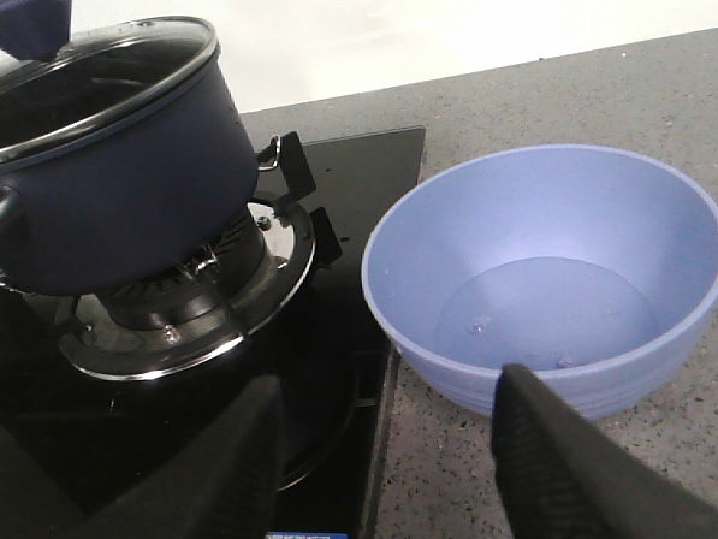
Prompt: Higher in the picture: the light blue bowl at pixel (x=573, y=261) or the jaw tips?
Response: The light blue bowl at pixel (x=573, y=261).

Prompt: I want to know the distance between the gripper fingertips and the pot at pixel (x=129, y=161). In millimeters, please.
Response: Approx. 203 millimeters.

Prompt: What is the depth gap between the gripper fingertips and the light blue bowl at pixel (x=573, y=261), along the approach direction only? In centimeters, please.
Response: Approx. 19.9 centimeters.

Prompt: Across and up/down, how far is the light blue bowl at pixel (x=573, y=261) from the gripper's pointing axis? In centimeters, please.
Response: 10.2 centimeters to the right, 4.7 centimeters down.

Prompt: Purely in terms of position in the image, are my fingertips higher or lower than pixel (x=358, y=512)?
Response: Higher.

